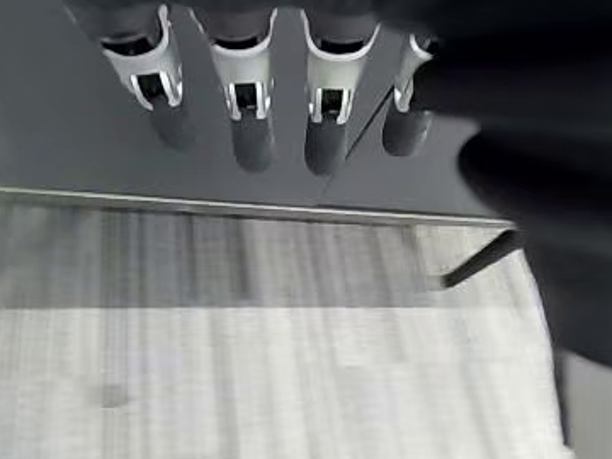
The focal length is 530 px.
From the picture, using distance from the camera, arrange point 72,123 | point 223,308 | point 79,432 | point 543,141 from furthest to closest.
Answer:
point 223,308 → point 79,432 → point 72,123 → point 543,141

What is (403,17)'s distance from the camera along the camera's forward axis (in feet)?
0.235

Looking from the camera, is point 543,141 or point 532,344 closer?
point 543,141

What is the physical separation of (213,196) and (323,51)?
0.390 metres

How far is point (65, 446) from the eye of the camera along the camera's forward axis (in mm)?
572

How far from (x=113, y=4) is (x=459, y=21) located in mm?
59

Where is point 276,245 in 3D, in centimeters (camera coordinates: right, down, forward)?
(-4.4, 2.5, 78.1)

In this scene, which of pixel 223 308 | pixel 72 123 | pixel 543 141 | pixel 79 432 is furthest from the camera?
pixel 223 308

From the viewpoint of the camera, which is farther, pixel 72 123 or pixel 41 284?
pixel 41 284

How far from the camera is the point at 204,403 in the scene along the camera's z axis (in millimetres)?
635

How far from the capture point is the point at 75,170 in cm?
43.3

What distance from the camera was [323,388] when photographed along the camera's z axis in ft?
2.264

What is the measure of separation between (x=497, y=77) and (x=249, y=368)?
648mm

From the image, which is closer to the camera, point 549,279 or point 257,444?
point 549,279

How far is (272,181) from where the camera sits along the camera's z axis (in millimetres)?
492

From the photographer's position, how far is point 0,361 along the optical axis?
1.952ft

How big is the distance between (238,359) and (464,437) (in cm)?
32.4

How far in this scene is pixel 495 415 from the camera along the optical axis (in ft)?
2.453

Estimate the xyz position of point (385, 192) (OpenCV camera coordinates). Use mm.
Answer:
(80, -36, 536)

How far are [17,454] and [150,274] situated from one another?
0.813 ft

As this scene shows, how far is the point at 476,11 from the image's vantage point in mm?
62

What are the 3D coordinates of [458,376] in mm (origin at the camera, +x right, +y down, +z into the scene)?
(218, 212, 761)

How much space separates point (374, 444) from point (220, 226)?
362 millimetres
